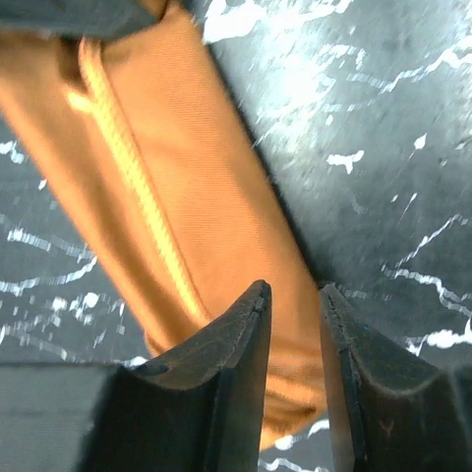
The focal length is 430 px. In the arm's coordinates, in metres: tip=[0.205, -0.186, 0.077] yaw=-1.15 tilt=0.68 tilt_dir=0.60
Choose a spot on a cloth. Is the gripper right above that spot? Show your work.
Cloth: at (118, 110)
Spot straight below the gripper: (314, 247)
Error right in the picture ≈ -0.082 m
Error up in the picture ≈ 0.064 m
Picture right, in the arm's axes = (cos(yaw), sin(yaw)) = (cos(-1.15), sin(-1.15)) = (0.408, -0.913)
Picture up, in the arm's axes = (-sin(yaw), cos(yaw)) = (0.913, 0.408)
Move = error right · picture right + error up · picture up = -0.082 · (0.408, -0.913) + 0.064 · (0.913, 0.408) = (0.025, 0.101) m
New position = tip + move = (0.205, -0.186) + (0.025, 0.101) = (0.230, -0.085) m
Length of the move = √(0.025² + 0.101²) = 0.104 m
Lined up (within 0.02 m)? 0.104 ≥ 0.02, so no
